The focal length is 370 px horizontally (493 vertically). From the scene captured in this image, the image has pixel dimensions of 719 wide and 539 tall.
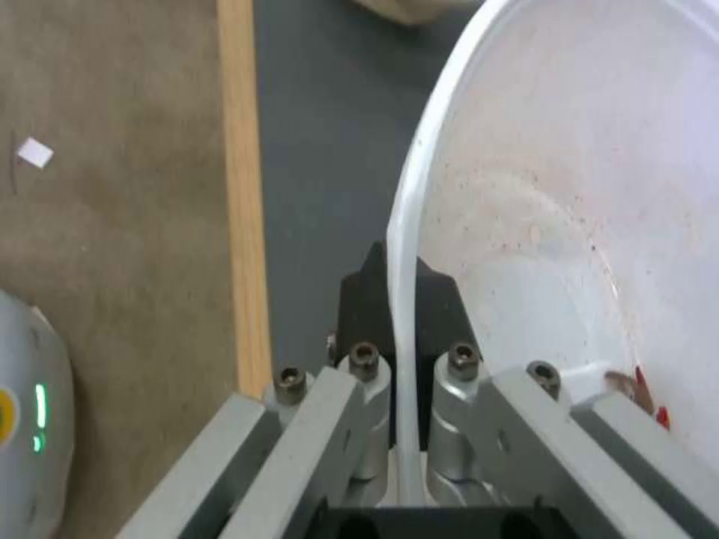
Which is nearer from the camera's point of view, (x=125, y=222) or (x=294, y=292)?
(x=294, y=292)

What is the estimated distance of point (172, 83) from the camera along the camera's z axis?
1.152 meters

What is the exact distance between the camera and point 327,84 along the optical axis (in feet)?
1.135

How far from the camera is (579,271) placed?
21.2 cm

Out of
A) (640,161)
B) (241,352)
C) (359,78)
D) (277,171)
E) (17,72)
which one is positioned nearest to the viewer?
(640,161)

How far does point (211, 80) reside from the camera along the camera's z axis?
3.922 ft

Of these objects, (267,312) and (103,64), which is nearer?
(267,312)

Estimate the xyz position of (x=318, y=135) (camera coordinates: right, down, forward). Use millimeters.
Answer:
(-39, -91, 327)

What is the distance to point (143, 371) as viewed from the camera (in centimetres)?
91.9

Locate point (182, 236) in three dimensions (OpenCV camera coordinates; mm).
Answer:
(-517, -70, 1037)

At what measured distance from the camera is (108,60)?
1.079 metres

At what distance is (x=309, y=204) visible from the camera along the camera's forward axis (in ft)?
1.002

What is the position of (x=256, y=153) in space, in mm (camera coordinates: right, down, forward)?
(-88, -73, 303)

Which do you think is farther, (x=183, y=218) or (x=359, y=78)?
(x=183, y=218)

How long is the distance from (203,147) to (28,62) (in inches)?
17.89

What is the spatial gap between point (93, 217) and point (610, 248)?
114.2 cm

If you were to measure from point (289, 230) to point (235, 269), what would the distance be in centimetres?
4.9

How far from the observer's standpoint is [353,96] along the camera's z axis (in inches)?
13.87

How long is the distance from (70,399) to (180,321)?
10.72 inches

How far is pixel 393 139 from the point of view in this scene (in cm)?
35.4

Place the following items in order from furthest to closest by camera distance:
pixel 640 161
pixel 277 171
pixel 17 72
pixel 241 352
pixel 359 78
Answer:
pixel 17 72
pixel 359 78
pixel 277 171
pixel 241 352
pixel 640 161

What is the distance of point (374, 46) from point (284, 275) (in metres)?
0.218

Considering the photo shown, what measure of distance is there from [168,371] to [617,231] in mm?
1003
